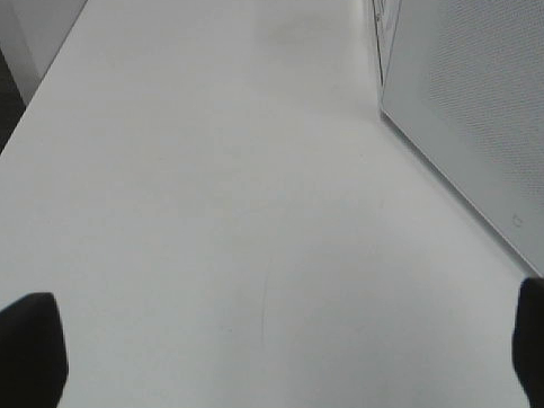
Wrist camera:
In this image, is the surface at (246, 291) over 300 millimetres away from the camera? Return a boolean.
True
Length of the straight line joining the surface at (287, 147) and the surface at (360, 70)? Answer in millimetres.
144 millimetres.
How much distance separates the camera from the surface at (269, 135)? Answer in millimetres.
532 millimetres.
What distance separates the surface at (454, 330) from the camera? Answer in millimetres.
401 millimetres.
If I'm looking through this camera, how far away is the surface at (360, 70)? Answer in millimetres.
597 millimetres.
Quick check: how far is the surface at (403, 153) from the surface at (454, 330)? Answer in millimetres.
178 millimetres.
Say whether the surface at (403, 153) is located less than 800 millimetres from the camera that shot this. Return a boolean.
True
